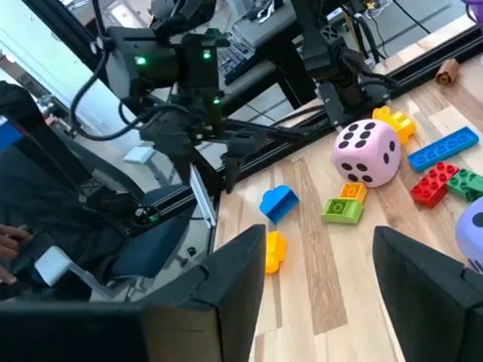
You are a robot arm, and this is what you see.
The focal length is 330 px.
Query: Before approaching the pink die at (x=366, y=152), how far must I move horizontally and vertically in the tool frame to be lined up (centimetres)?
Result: To line the gripper up with the pink die at (x=366, y=152) in its own frame, it should move 9.6 centimeters right and 6.7 centimeters down.
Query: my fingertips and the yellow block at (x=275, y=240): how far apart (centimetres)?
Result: Around 39.8 centimeters, I'd say.
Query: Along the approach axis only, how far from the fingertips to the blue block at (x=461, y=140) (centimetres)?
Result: About 36.3 centimeters, forward only.
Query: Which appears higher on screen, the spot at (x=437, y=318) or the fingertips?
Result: The fingertips are higher in the frame.
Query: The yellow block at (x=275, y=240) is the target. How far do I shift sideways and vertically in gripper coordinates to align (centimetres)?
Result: Move 3.6 centimeters left and 20.2 centimeters down.
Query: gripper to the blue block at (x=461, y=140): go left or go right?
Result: Right, that's it.
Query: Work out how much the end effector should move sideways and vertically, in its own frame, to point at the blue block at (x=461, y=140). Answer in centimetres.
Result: Move the gripper 23.2 centimeters right and 5.1 centimeters down.
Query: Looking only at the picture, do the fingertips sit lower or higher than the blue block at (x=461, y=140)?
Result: In the picture, the fingertips appear lower than the blue block at (x=461, y=140).
